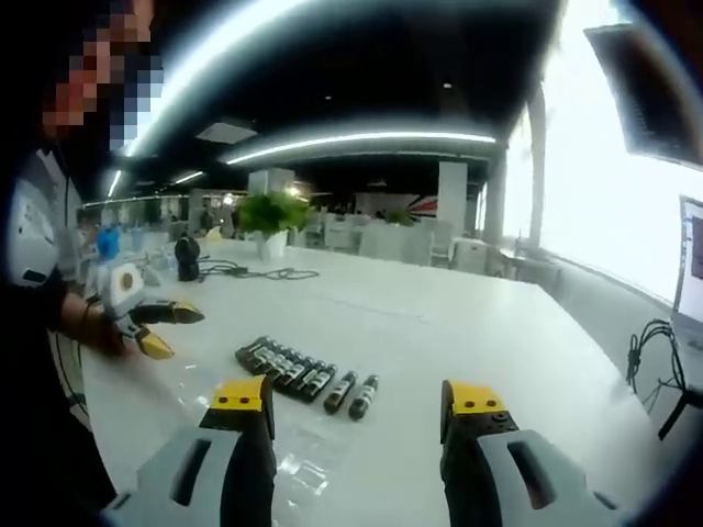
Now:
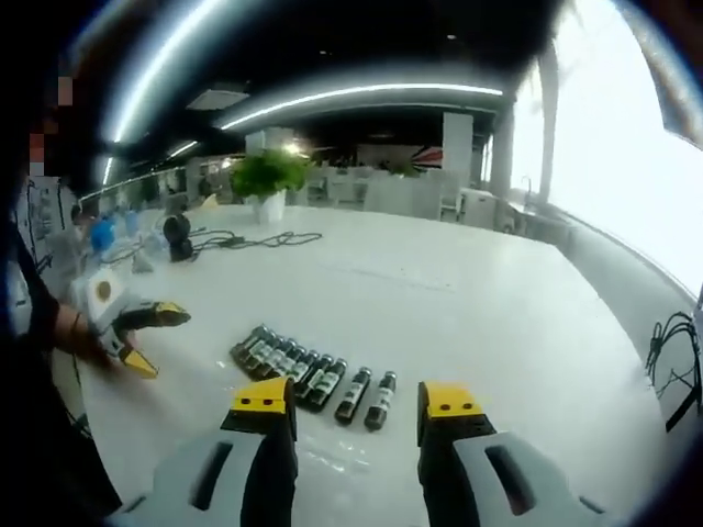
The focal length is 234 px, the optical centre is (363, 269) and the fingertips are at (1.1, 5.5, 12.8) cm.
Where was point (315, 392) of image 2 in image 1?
[309, 386]
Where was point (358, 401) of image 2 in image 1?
[345, 394]
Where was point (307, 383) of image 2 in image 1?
[302, 379]
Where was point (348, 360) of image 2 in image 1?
[337, 366]
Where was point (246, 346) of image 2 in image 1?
[250, 350]
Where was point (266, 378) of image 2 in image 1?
[263, 374]
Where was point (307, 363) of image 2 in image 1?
[303, 365]
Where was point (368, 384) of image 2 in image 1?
[354, 384]
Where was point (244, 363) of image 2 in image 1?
[248, 362]
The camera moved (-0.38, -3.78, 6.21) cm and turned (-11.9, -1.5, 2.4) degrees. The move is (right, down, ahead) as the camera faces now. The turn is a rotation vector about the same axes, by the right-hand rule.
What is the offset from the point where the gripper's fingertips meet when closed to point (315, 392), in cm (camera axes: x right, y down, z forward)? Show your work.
Same point in image 1: (309, 386)
Lens distortion: noticeable, but triangulation still works here
With the camera's turn undone = (309, 386) rotated by (11.9, 1.5, -2.4) degrees = (323, 332)
Parallax in y = 332 - 392 = -60 px
Pixels from centre = 332 - 269 = 63 px
Depth = (focal length · move down - pixels from centre · move ahead) / parallax = (234 · (-3.78) - 63 · 6.21) / (-60) = (-884.52 - 391.23) / (-60) = -1275.75 / (-60) = 21.3 cm
Right of the camera ≈ -5.0 cm
Down from the camera ≈ 12.7 cm
From the fingertips = (right, down, depth) - fingertips = (-5.0, 12.7, 21.3) - (1.1, 5.5, 12.8) = (-6.1, 7.2, 8.5) cm
Would the fingertips close on that exact spot? no
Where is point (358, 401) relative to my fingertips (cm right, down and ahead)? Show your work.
Same point in image 1: (345, 394)
Lens distortion: noticeable, but triangulation still works here
With the camera's turn undone = (345, 394) rotated by (11.9, 1.5, -2.4) degrees = (356, 337)
Parallax in y = 337 - 401 = -64 px
Pixels from centre = 337 - 269 = 68 px
Depth = (focal length · move down - pixels from centre · move ahead) / parallax = (234 · (-3.78) - 68 · 6.21) / (-64) = (-884.52 - 422.28) / (-64) = -1306.8 / (-64) = 20.4 cm
Right of the camera ≈ -0.5 cm
Down from the camera ≈ 12.9 cm
From the fingertips = (right, down, depth) - fingertips = (-0.5, 12.9, 20.4) - (1.1, 5.5, 12.8) = (-1.6, 7.4, 7.6) cm
Would the fingertips close on that exact spot? no
